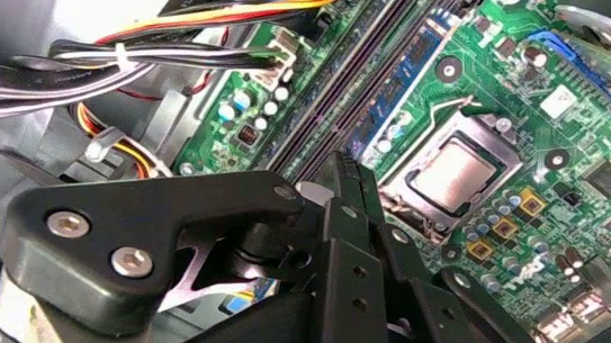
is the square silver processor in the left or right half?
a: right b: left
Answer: a
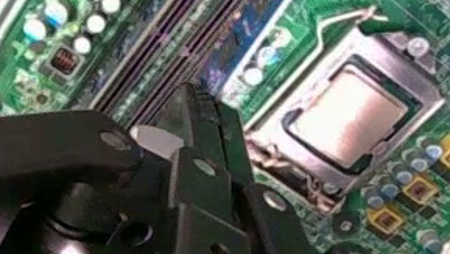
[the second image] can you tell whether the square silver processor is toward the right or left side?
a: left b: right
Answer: b
